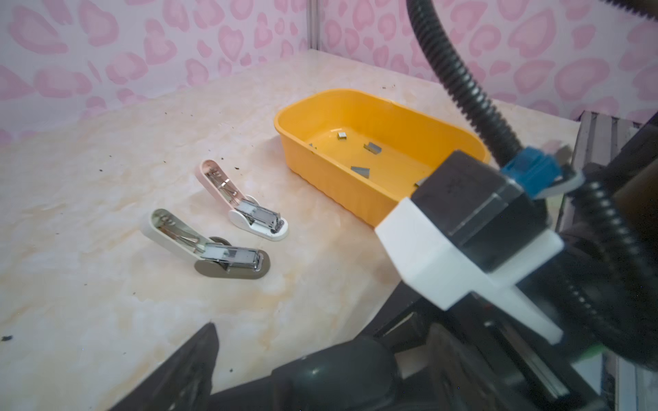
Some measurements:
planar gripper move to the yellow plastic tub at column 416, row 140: Right: 14 cm / up: 2 cm.
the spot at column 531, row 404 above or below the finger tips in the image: Below.
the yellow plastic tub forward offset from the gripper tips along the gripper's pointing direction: 27 cm.
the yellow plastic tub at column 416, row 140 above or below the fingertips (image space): Above.
